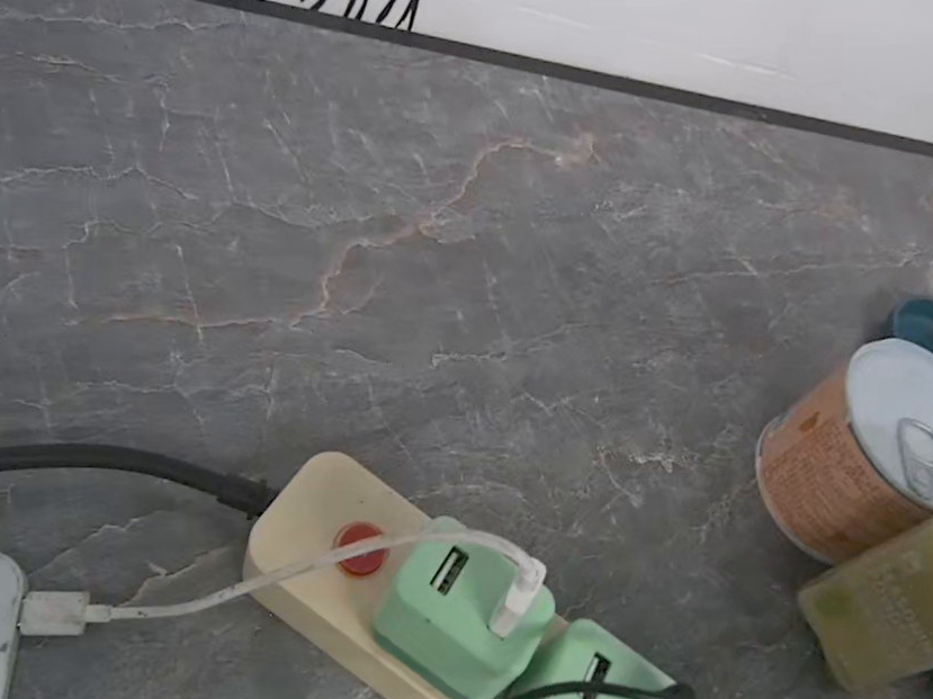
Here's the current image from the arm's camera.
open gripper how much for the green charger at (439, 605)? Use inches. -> around 1.5 in
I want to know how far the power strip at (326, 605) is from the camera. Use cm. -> around 22.8 cm
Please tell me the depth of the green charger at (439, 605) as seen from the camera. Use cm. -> around 18.9 cm
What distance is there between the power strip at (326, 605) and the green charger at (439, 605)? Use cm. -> around 5.5 cm
